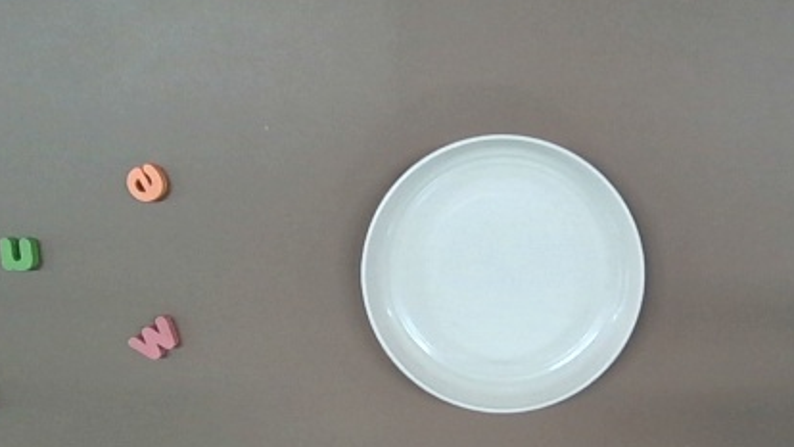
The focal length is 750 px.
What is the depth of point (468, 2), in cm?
50.3
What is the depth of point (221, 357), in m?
0.561
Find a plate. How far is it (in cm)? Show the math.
Location: (505, 252)
Opposite edges: (361, 273), (643, 273)
Span in pixels = 643 - 361 = 282 px
Actual span ≈ 19.8 cm
Distance = focal length · actual span / span in pixels = 750 · 19.8 / 282 = 52.7 cm
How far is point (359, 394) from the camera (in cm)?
56.6
